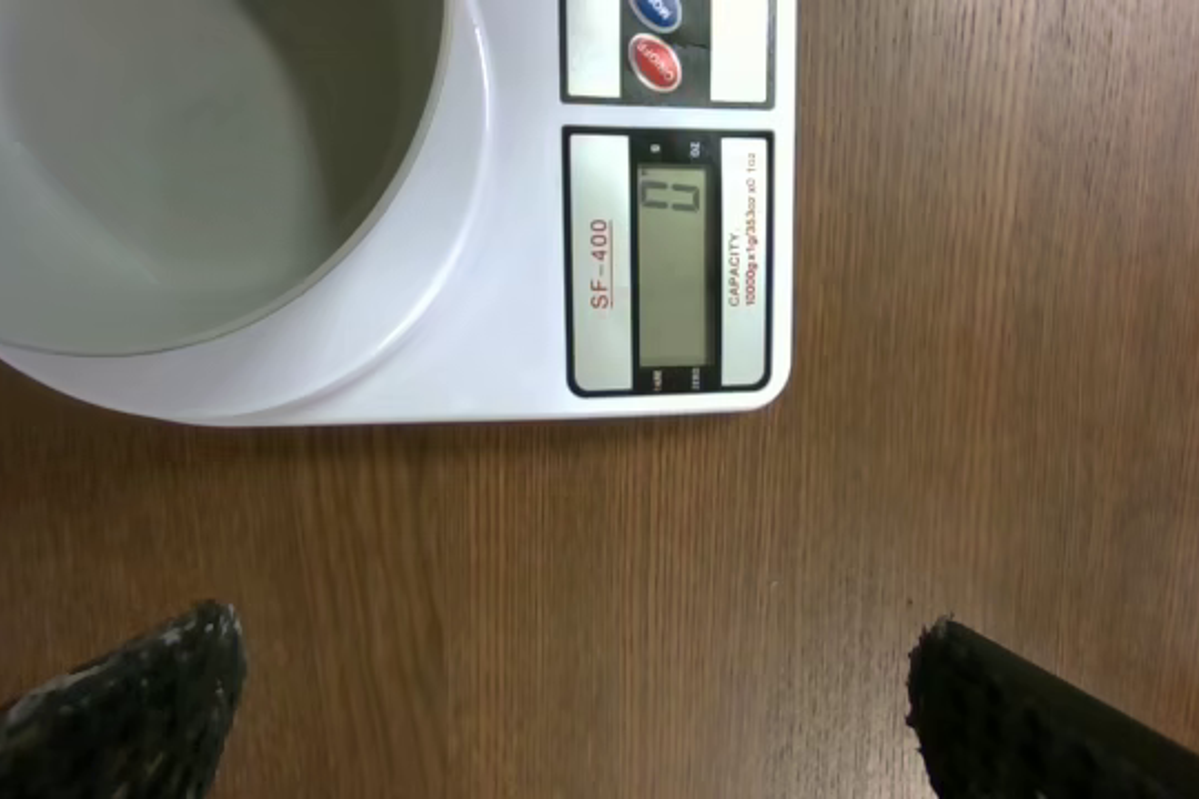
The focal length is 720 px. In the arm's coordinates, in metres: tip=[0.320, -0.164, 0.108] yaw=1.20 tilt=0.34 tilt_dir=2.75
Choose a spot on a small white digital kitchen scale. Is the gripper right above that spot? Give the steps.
Small white digital kitchen scale: pixel (556, 287)
Where the gripper would land: (586, 466)
Offset right in the image ≈ -0.007 m
Offset up in the image ≈ 0.052 m
Image right, in the arm's axes = (cos(yaw), sin(yaw)) = (cos(1.20), sin(1.20)) = (0.362, 0.932)
Image up, in the arm's axes = (-sin(yaw), cos(yaw)) = (-0.932, 0.362)
Move = offset right × image right + offset up × image up = -0.007 × (0.362, 0.932) + 0.052 × (-0.932, 0.362) = (-0.051, 0.012) m
New position = tip + move = (0.320, -0.164) + (-0.051, 0.012) = (0.269, -0.152) m
Distance to move = √((-0.051)² + 0.012²) = 0.052 m
Lined up (within 0.02 m)? 0.052 ≥ 0.02, so no
